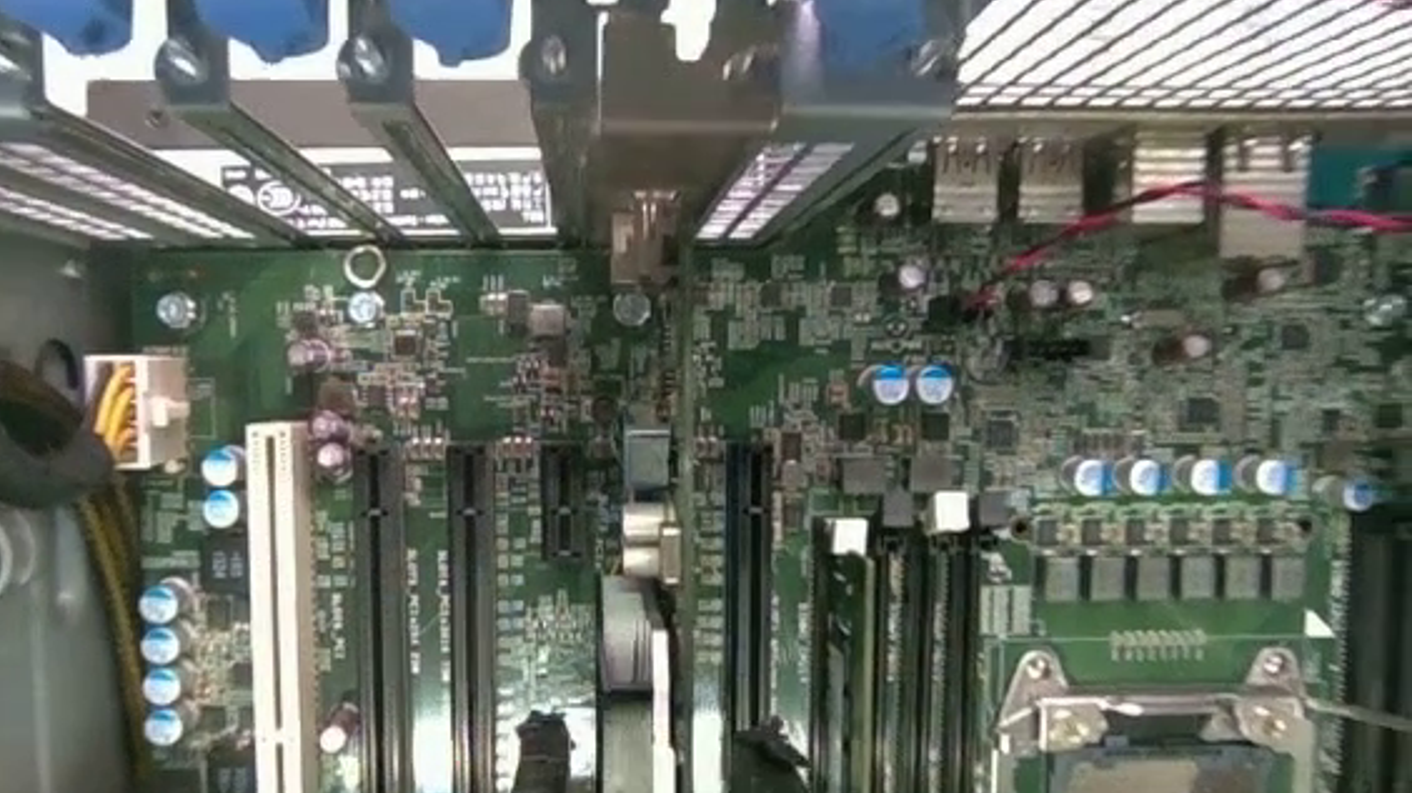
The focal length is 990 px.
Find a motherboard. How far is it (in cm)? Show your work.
Pixel: (997, 539)
Endpoints: (156, 663), (1344, 569)
Span in the image = sqrt((1344 - 156)^2 + (663 - 569)^2) = 1192 px
Actual span ≈ 26.8 cm
Distance = focal length * actual span / span in the image = 990 * 26.8 / 1192 = 22.3 cm
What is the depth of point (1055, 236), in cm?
20.5
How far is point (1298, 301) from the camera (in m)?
0.220
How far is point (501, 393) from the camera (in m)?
0.218
